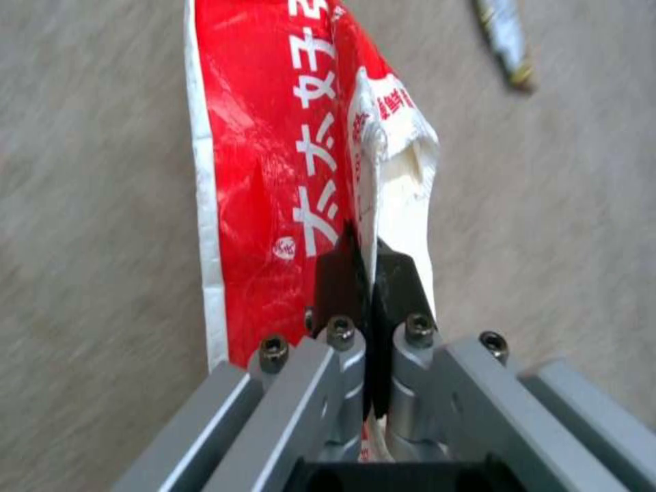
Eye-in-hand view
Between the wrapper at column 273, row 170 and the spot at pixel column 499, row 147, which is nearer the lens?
It's the wrapper at column 273, row 170.
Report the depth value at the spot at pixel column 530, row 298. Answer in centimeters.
Close to 27.2 cm.
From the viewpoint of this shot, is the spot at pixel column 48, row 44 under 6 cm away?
Nope
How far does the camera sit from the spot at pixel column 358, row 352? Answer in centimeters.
About 9.2 cm.
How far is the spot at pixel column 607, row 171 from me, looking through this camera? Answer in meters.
Roughly 0.385 m from the viewpoint.
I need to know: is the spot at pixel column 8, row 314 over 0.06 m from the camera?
Yep
